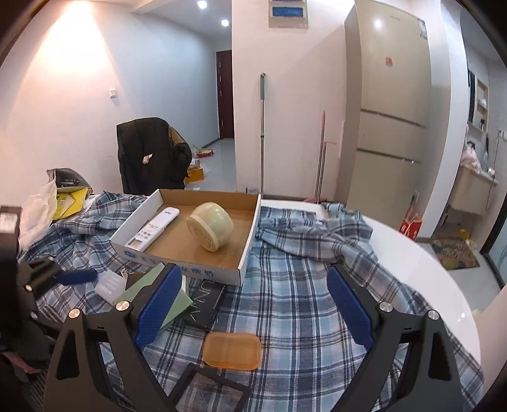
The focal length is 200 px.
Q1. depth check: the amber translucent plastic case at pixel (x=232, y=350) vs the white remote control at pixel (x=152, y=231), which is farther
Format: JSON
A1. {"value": "white remote control"}

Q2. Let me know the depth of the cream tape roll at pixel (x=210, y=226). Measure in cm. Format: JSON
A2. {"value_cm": 27.2}

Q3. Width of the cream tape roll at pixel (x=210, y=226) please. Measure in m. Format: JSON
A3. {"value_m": 0.061}

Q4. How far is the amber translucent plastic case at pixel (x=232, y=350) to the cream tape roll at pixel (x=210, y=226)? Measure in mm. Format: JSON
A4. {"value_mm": 168}

